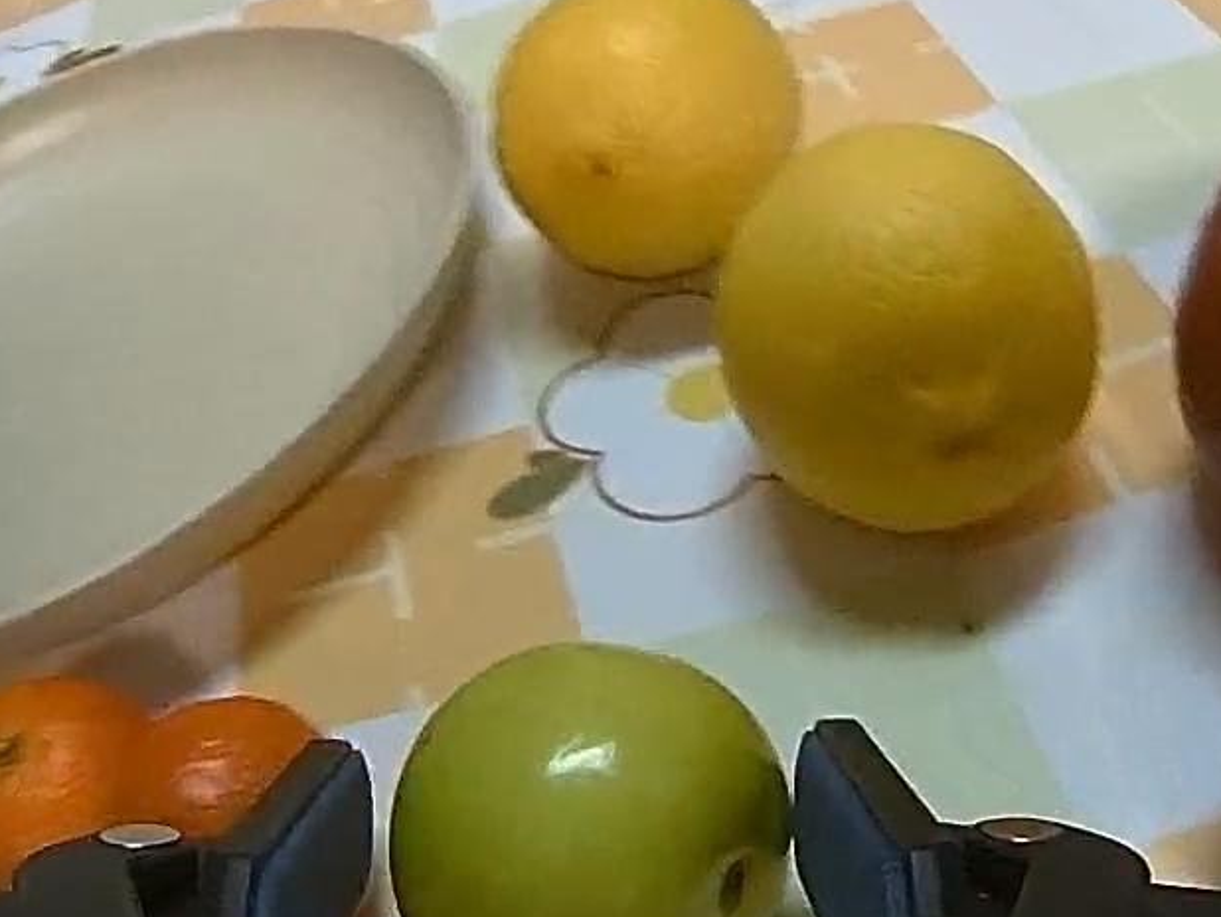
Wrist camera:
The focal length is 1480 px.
Could you tell me the width of the yellow fruit at column 901, row 285 in inches? Just the number.

2.1

Identify whichever of the yellow fruit at column 901, row 285 and the green fruit at column 595, row 803 lies farther from the camera.

yellow fruit

